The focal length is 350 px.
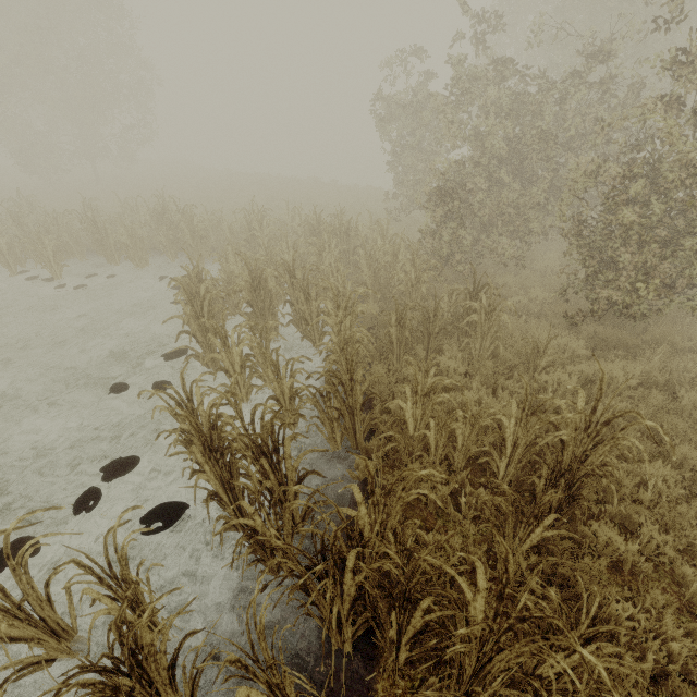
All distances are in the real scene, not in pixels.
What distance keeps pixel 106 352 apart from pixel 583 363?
1000 cm

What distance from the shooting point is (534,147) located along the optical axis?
802 centimetres

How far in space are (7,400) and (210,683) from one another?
667cm

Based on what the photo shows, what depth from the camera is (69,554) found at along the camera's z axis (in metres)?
4.25

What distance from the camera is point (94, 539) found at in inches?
173

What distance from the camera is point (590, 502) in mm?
4312

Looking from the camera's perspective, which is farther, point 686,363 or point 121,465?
point 686,363

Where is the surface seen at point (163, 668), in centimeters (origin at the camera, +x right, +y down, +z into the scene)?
(-133, 231, 252)

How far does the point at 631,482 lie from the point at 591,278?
4427 mm

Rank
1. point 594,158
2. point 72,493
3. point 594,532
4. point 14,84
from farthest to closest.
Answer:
1. point 14,84
2. point 594,158
3. point 72,493
4. point 594,532

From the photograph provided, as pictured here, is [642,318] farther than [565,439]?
Yes

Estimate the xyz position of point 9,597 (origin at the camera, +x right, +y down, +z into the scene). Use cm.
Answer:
(-270, 198, 278)

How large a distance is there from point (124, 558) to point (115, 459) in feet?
8.31

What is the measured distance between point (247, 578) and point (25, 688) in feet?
6.83

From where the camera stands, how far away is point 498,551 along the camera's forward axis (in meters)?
3.44

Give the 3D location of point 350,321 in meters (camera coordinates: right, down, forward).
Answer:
(0.03, -0.47, 6.10)

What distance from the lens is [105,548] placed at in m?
2.79

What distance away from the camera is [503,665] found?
2.42 metres

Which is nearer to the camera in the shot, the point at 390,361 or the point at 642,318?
the point at 390,361

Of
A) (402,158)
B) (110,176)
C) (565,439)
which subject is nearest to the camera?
(565,439)

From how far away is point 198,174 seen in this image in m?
31.0
